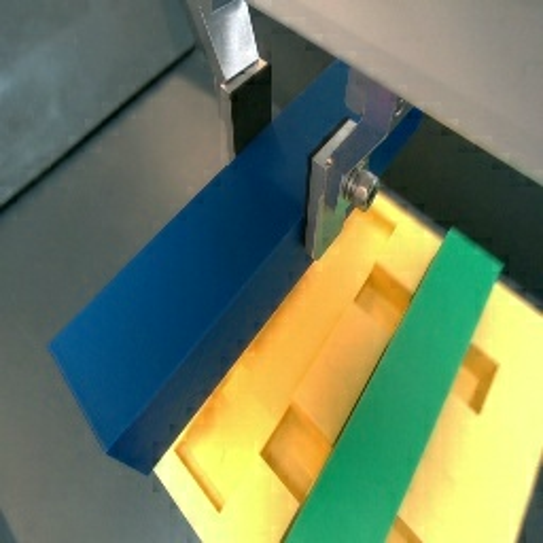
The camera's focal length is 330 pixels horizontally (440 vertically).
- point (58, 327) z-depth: 29.5 cm.
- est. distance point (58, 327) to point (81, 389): 22.5 cm.
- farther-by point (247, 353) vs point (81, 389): 12.8 cm.
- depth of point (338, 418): 20.9 cm.
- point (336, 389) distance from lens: 21.7 cm.
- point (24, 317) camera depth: 29.9 cm.
